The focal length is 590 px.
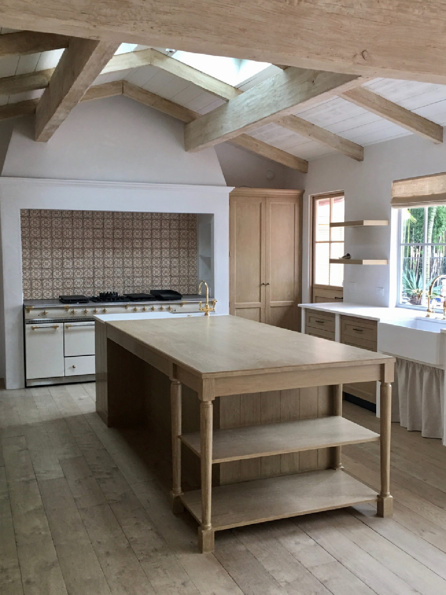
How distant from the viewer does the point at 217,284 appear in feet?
22.8

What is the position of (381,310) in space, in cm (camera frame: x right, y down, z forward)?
(150, 13, 558)

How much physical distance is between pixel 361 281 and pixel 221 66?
2598mm

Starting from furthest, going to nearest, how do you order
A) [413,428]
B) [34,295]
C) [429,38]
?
[34,295] → [413,428] → [429,38]

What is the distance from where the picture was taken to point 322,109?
5562 millimetres

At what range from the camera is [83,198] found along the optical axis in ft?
20.6

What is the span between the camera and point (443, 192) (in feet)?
16.7

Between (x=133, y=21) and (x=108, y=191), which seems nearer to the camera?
(x=133, y=21)

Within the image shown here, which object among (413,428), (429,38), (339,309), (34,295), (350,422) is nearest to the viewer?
(429,38)

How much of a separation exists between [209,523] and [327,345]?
4.13ft

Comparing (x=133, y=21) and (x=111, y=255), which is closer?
(x=133, y=21)

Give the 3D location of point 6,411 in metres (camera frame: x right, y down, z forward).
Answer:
(-1.95, 1.02, 5.30)

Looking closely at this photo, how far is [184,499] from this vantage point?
3.17 m

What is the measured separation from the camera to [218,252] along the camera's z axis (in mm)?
6914

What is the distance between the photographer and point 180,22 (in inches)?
86.5

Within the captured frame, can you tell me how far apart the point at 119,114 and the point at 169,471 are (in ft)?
13.6

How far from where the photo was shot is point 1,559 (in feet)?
8.96

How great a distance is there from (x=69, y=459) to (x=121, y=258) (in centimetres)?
339

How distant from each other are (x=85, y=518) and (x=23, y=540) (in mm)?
349

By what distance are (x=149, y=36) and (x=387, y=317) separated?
140 inches

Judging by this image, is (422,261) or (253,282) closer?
(422,261)

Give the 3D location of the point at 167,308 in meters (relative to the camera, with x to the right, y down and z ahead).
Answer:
(-0.62, 0.12, 6.55)

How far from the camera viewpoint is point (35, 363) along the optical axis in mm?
6109
